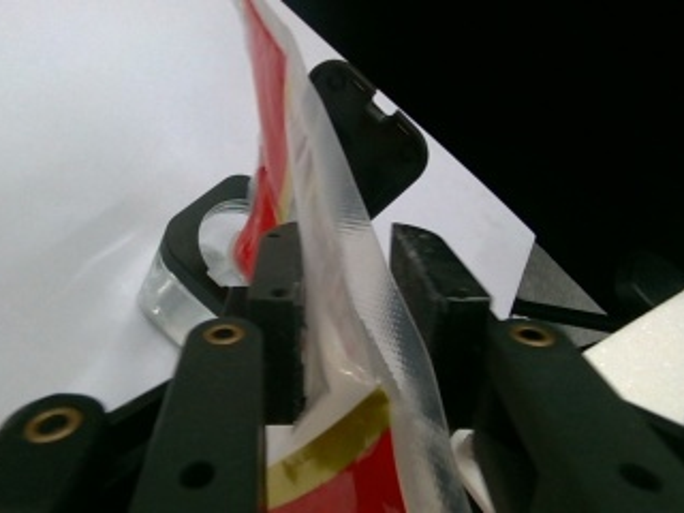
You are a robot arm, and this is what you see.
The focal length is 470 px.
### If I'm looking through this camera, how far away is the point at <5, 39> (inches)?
~12.0 inches

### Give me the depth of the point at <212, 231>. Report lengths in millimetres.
~246 millimetres

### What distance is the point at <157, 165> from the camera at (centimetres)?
~32.6 centimetres

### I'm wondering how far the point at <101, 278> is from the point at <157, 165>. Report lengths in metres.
~0.098 metres

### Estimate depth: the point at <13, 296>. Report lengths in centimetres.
~24.1 centimetres

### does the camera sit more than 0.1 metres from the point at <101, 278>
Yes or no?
yes

